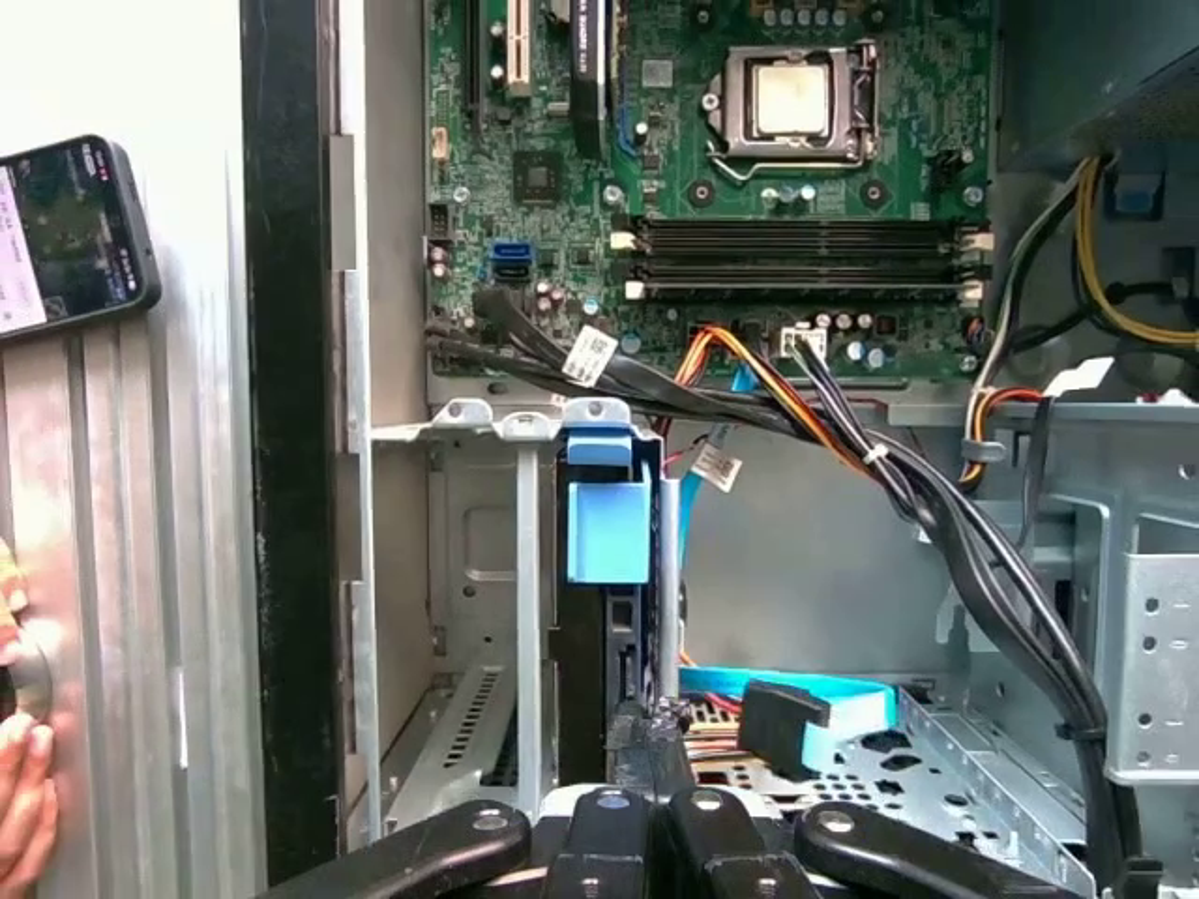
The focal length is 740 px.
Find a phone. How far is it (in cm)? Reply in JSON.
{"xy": [74, 233], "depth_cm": 33.0}
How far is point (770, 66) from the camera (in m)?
0.314
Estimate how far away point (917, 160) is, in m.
0.320
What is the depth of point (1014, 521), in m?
0.285
